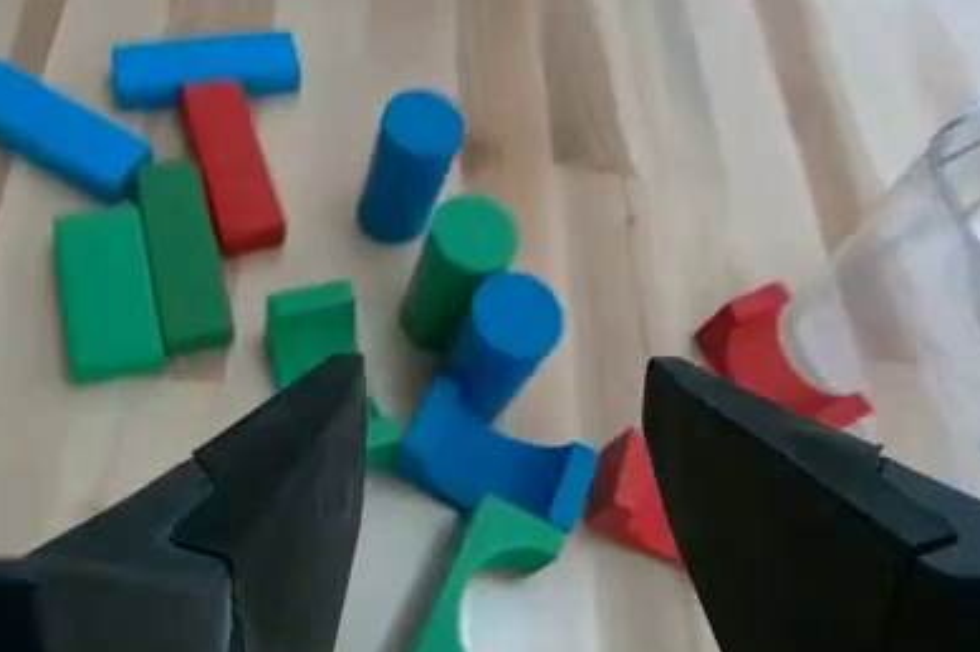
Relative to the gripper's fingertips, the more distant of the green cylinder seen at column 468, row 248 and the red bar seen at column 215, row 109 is the red bar.
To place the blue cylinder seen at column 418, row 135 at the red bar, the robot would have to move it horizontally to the left in the image.
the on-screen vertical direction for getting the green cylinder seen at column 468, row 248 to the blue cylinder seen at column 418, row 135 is up
